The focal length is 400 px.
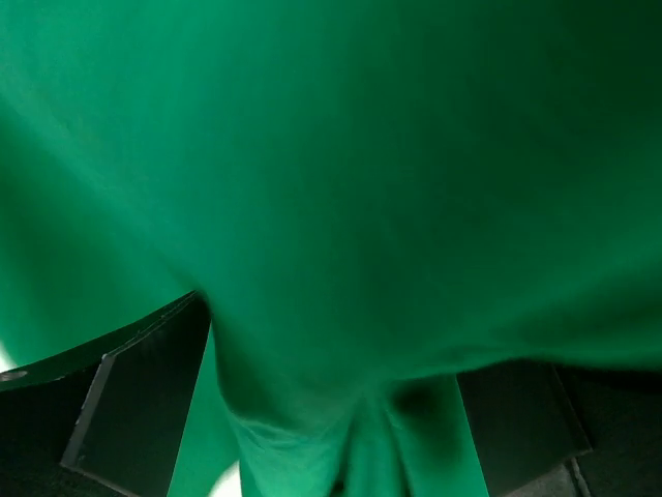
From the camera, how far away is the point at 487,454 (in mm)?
108

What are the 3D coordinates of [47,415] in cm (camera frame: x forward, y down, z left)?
(6.4, 2.6, 4.6)

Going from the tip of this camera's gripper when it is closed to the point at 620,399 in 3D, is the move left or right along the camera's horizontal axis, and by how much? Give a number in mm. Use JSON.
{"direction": "right", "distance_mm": 46}

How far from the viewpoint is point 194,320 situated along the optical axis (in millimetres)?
131

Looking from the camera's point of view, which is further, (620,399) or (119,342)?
(119,342)

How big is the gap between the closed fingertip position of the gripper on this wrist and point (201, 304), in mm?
45

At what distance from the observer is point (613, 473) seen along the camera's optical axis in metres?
0.064

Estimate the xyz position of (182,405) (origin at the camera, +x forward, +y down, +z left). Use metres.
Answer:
(0.120, 0.046, 0.045)

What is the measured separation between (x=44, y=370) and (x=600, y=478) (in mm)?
103

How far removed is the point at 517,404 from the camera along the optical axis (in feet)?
0.299

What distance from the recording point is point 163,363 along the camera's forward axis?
0.107m

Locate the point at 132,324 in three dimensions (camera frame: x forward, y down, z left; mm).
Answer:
(109, 20, 54)

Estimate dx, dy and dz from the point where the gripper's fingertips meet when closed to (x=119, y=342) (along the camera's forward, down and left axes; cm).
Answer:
(-5.3, 0.2, 4.9)

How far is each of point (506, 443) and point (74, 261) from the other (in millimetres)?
180

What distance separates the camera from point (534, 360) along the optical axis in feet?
0.278

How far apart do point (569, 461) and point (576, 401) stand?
0.012 metres

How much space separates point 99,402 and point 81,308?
11.8 cm

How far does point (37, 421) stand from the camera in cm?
6.2

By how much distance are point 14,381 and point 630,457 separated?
101 millimetres

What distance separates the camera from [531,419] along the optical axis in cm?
8.5

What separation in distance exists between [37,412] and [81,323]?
0.432 feet

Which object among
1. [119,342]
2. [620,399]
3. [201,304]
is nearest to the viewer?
[620,399]

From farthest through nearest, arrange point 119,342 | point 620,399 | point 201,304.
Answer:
point 201,304
point 119,342
point 620,399

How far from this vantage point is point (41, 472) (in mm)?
66

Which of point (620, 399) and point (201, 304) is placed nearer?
point (620, 399)

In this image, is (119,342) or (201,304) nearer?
(119,342)
